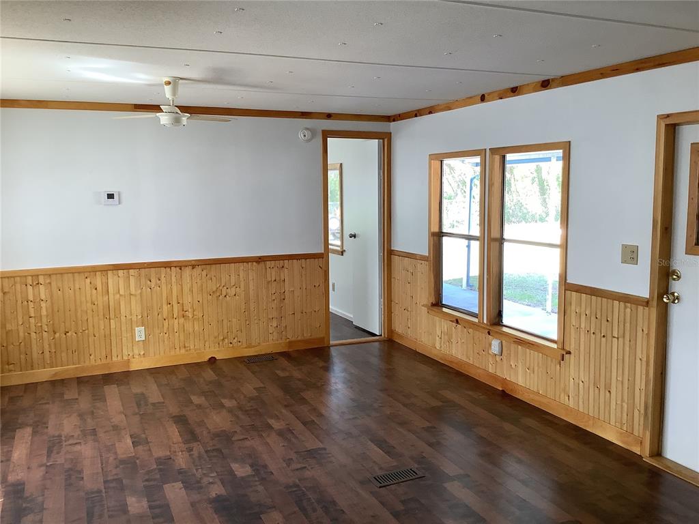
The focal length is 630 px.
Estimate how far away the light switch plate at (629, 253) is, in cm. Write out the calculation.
Endpoints: (629, 244), (629, 265)
Real size ≈ 12.0 cm
Size in pixels = 265 − 244 = 21 px
Depth = focal length × real size ÷ size in pixels = 630 × 12.0 ÷ 21 = 360.0 cm
